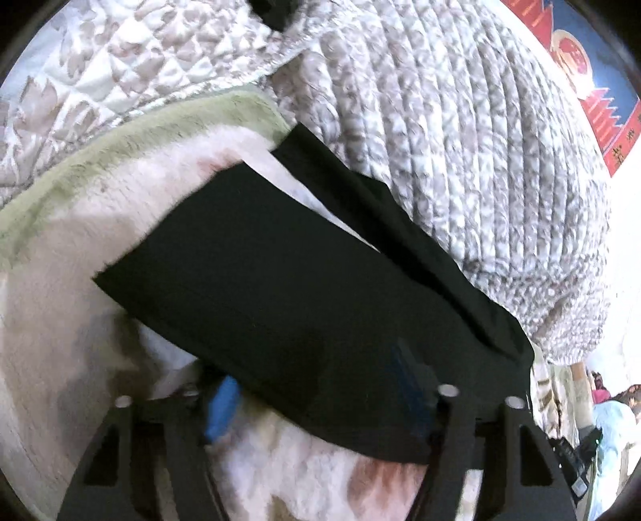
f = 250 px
Q1. When you look at this photo, can you tell me which of the two, the point at x=483, y=197 or the point at x=487, y=387, is positioned farther away from the camera that took it?
A1. The point at x=483, y=197

Q2. Estimate the distance from the camera to the point at x=333, y=270. [cm]
A2. 17.3 cm

Q3. Tell me if the point at x=381, y=215 is beyond 12 cm from the camera. Write 1 for yes and 0 for no.
A3. 1

Q4. Camera distance of the point at x=498, y=150 (cm)?
A4. 28.7 cm

Q5. how far away is the point at x=189, y=170 from the camera in this shot
[cm]
A5. 13.4 cm

Q6. If you stretched a string from the point at x=381, y=215 straight to the point at x=189, y=170, how long would it be (cm)?
A6. 17.8 cm

Q7. how far away is the point at x=452, y=134 from the camera in this shot
[cm]
A7. 28.6 cm

